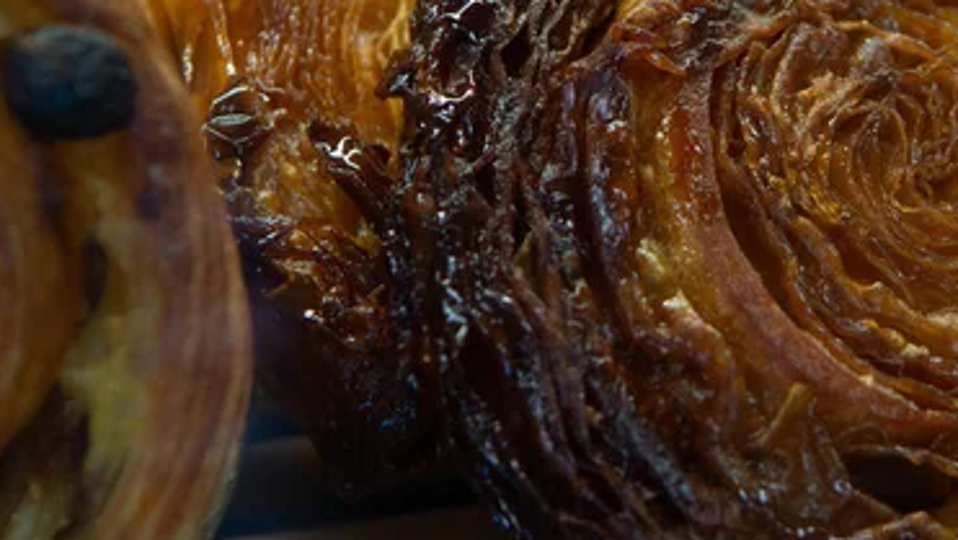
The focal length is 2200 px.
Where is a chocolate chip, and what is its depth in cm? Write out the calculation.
Position in the image: (68, 83)
Opposite edges: (3, 65), (132, 102)
Size in pixels = √((132 - 3)² + (102 - 65)²) = 134 px
Actual size ≈ 1.3 cm
Depth = focal length × actual size / size in pixels = 2200 × 1.3 / 134 = 21.3 cm
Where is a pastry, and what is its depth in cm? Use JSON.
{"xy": [342, 37], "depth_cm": 27.5}
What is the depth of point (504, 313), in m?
0.239
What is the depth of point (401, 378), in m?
0.247
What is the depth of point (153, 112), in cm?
21.8
